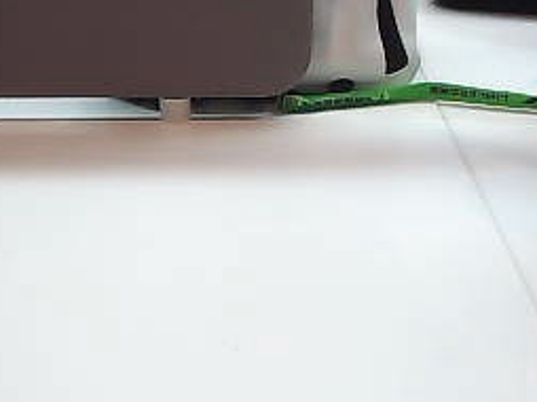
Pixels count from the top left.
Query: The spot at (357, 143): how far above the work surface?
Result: The spot at (357, 143) is 0.0 centimeters above the work surface.
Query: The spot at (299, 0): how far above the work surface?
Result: Measured up from the work surface, the spot at (299, 0) is at 9.3 centimeters.
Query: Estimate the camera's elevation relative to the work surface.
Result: The lens's height over the work surface is 24.9 centimeters.
